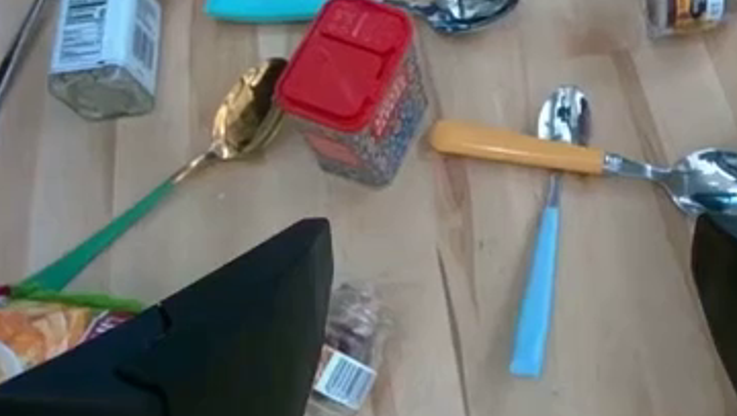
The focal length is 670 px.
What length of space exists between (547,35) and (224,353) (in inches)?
13.92

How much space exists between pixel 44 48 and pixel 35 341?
20.6 cm

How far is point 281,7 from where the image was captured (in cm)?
41.1

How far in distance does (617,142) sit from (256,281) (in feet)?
1.02

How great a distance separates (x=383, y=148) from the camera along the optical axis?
13.47 inches

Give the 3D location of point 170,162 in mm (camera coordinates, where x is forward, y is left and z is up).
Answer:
(401, 111, 27)

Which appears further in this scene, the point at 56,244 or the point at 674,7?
the point at 56,244

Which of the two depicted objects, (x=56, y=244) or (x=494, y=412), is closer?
(x=494, y=412)

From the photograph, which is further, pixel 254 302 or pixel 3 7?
pixel 3 7

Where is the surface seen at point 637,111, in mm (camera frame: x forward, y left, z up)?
(357, -152, 54)

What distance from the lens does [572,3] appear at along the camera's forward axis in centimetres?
38.8

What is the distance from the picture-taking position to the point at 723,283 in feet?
0.30

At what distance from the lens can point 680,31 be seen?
35.5 centimetres

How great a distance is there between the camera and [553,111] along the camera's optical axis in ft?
1.17

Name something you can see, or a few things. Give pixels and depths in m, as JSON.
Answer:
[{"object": "red-lidded jar", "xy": [359, 82], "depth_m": 0.303}, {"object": "sesame shaker", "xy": [101, 19], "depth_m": 0.391}]

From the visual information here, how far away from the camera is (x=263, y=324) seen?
0.268 feet

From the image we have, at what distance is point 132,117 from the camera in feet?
1.36

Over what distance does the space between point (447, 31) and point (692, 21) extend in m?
0.14
